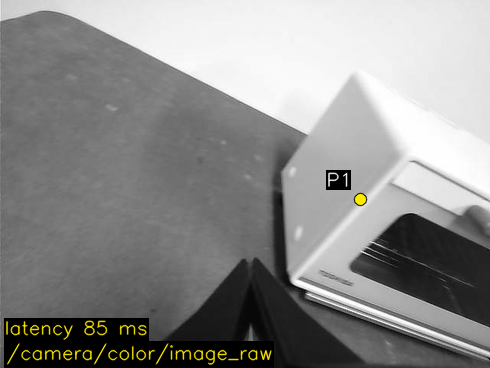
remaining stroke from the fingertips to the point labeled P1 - 17.1 cm
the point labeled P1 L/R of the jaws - right
